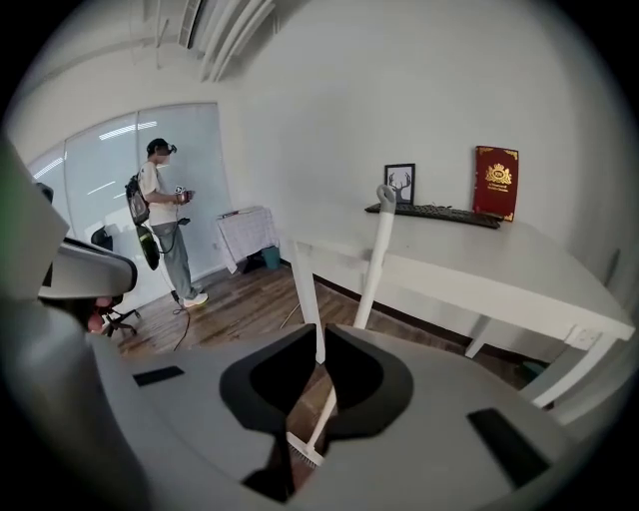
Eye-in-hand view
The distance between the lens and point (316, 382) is 0.633 meters.
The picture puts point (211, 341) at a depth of 0.859 meters.
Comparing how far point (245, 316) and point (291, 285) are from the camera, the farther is point (291, 285).
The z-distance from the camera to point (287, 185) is 1.260 meters.
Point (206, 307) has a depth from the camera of 1.192 meters.
